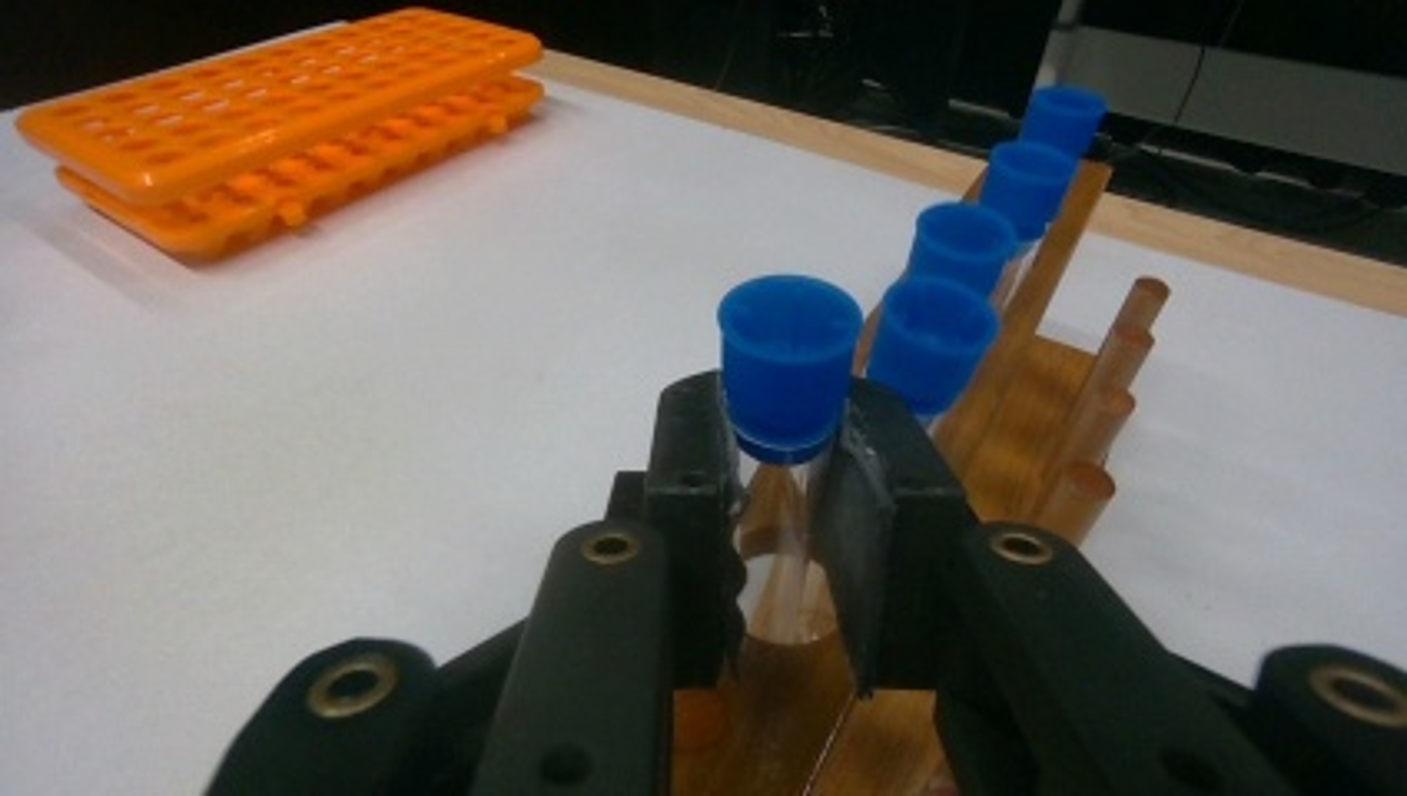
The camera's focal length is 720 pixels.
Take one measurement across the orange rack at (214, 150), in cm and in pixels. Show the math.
Physical size ≈ 24.1 cm
Edges: (76, 193), (523, 77)
Size in the image = sqrt((523 - 76)^2 + (193 - 77)^2) = 462 px
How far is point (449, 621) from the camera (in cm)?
20.4
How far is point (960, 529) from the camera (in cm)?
7.3
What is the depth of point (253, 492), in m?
0.238
